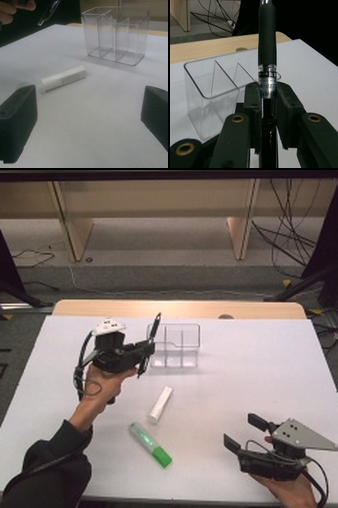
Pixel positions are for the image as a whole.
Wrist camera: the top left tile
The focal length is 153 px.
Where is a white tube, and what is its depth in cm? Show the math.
Pixel: (64, 80)
Opposite edges: (42, 86), (85, 70)
Apparent span = sqrt((85 - 42)^2 + (86 - 70)^2) = 46 px
Actual span ≈ 8.9 cm
Distance = focal length * actual span / apparent span = 153 * 8.9 / 46 = 29.6 cm
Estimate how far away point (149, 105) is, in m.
0.091
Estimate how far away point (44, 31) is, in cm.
61.3
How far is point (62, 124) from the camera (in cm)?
22.1
